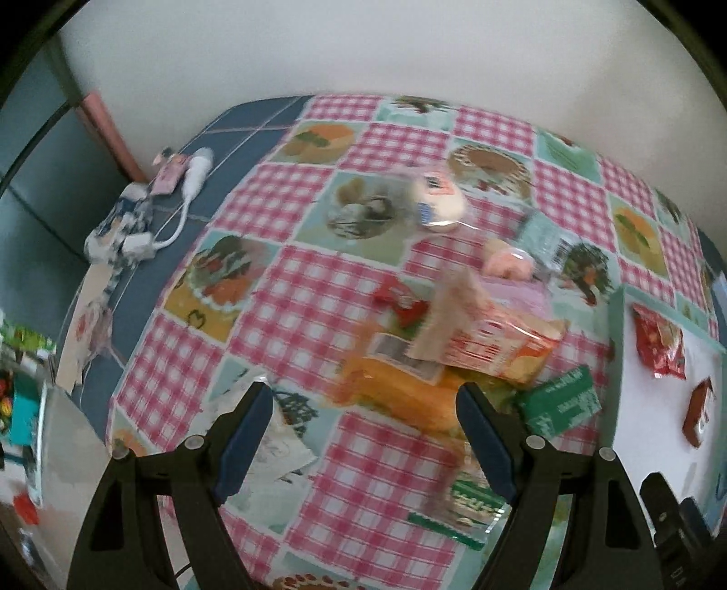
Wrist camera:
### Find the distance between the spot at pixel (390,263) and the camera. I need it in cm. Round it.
~25 centimetres

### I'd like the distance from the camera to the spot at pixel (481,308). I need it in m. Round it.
~0.14 metres

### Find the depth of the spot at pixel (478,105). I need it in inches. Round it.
~14 inches

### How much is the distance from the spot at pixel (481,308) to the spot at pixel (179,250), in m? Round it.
~0.35 metres

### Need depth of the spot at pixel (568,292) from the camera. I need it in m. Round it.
~0.22 metres

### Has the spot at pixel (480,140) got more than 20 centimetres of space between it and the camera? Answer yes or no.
yes

